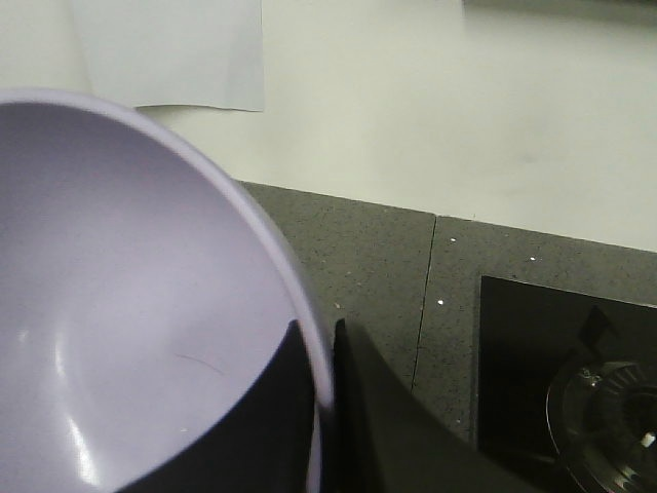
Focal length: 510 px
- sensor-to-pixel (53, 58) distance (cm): 67.1
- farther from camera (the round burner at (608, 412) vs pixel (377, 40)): pixel (377, 40)
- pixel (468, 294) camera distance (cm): 57.5
